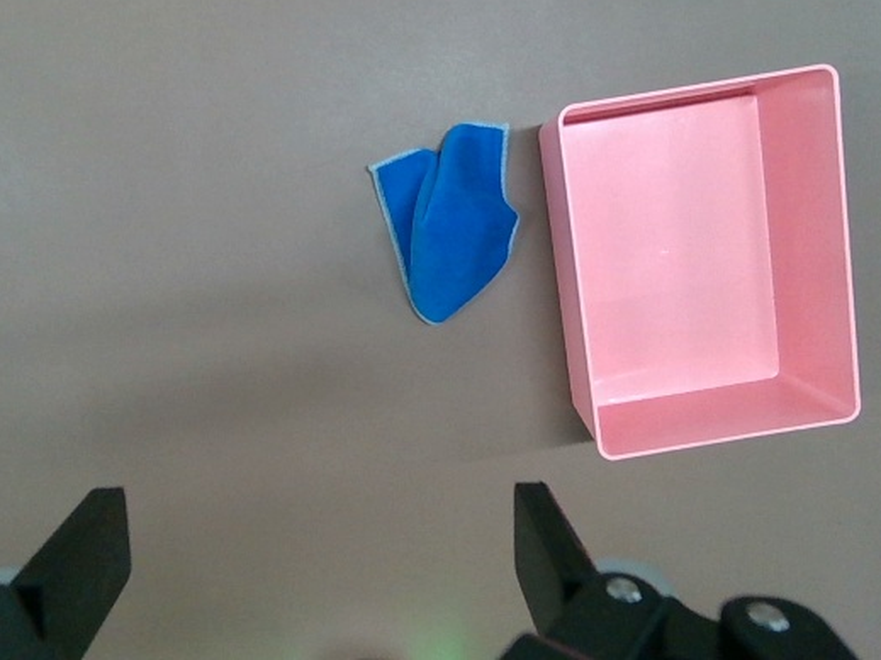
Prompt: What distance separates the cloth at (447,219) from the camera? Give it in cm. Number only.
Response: 61.6

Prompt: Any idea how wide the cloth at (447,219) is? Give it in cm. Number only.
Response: 12.1

